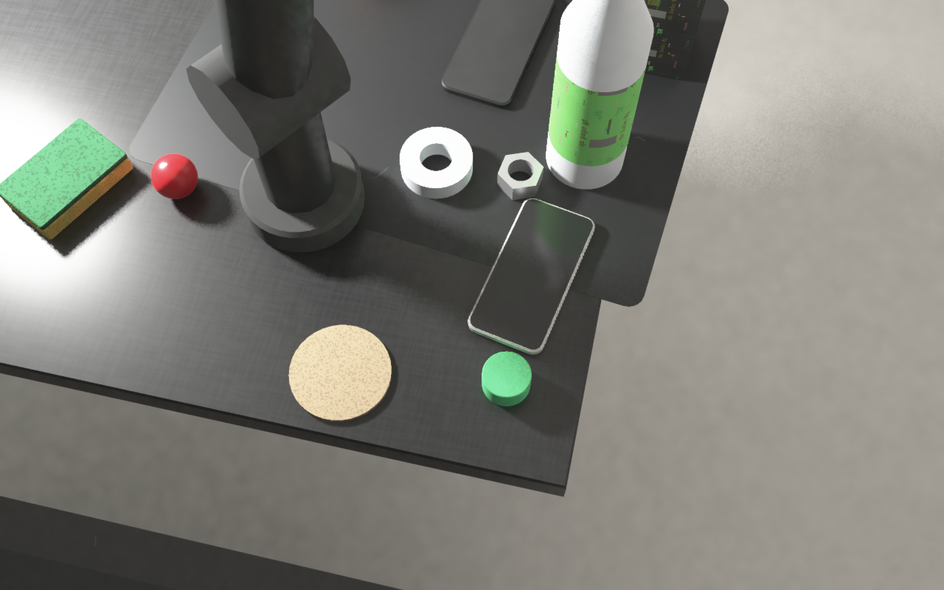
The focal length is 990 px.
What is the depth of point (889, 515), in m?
1.569
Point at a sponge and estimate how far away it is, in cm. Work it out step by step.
Location: (64, 178)
Edge pixels: (21, 215), (107, 139)
Apparent size = √((107 - 21)² + (215 - 139)²) = 115 px
Real size ≈ 10.7 cm
Depth = focal length × real size / apparent size = 990 × 10.7 / 115 = 92.1 cm
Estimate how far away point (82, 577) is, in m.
0.440
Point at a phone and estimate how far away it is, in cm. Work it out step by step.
Location: (532, 276)
Edge pixels: (496, 260), (567, 291)
Apparent size = √((567 - 496)² + (291 - 260)²) = 77 px
Real size ≈ 7.1 cm
Depth = focal length × real size / apparent size = 990 × 7.1 / 77 = 91.3 cm
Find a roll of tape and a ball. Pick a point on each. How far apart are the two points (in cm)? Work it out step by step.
Roll of tape: pixel (434, 145), depth ≈ 96.4 cm
Ball: pixel (174, 176), depth ≈ 92.2 cm
Gap in the image plane ≈ 24.2 cm
Depth gap = 96.4 - 92.2 = 4.2 cm
Total distance = √(gap in the image plane² + depth gap²) = √(24.2² + 4.2²) = 24.6 cm
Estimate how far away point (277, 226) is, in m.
0.902
